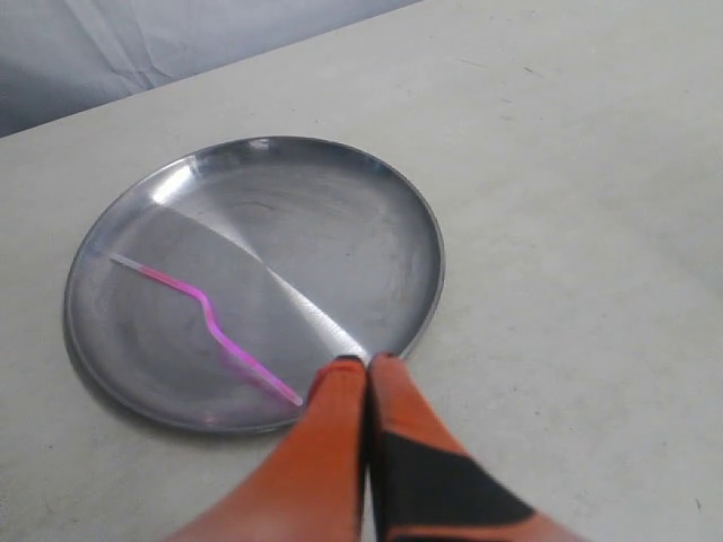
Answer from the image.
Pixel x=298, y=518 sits 6 centimetres from the camera.
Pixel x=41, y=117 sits 54 centimetres from the camera.
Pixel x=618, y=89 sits 52 centimetres from the camera.
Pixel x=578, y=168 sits 45 centimetres from the camera.
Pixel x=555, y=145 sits 47 centimetres from the camera.
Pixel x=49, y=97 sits 53 centimetres from the camera.
